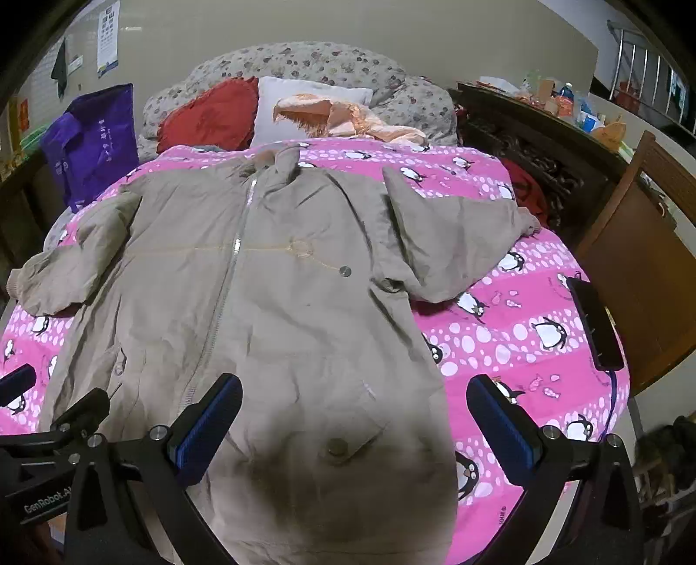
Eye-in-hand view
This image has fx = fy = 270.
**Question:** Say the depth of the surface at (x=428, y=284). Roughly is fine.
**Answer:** 28 centimetres

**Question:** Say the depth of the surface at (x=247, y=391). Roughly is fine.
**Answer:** 20 centimetres

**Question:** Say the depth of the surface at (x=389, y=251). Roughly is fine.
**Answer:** 29 centimetres

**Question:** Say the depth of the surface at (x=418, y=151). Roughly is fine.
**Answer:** 58 centimetres

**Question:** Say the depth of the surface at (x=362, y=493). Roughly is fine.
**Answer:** 16 centimetres

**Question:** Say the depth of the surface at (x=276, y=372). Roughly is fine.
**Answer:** 22 centimetres

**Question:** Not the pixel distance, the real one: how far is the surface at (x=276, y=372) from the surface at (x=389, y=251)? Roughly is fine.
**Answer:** 18 centimetres

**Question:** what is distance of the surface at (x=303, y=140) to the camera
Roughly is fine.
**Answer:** 55 centimetres

